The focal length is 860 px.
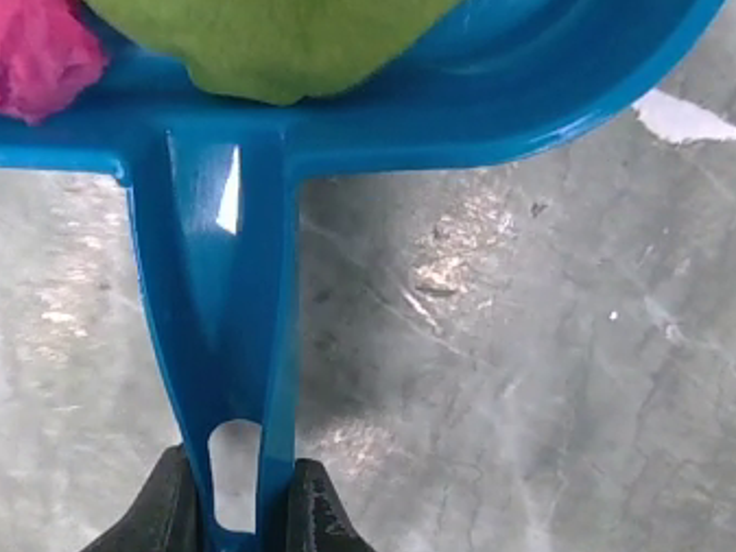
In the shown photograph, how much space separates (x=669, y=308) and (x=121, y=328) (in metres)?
0.097

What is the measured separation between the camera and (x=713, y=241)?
0.152m

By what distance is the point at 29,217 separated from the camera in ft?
0.472

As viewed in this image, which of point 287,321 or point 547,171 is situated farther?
point 547,171

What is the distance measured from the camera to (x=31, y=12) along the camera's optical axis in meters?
0.105

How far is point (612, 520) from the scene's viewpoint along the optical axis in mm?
169

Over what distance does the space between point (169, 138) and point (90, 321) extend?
0.054 m

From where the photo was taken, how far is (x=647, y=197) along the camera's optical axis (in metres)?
0.149

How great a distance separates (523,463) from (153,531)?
0.083m

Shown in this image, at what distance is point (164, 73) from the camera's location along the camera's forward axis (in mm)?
122

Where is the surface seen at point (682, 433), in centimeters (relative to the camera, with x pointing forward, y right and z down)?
(16.3, 5.9, 3.0)

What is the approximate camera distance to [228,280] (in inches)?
4.66

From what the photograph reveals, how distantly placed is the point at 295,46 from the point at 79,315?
2.70 inches

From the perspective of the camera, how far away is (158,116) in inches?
4.36

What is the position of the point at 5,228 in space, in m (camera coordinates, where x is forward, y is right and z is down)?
(0.144, -0.063, -0.008)

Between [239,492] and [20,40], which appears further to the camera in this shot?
[239,492]

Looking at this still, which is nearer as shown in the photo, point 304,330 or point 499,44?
point 499,44
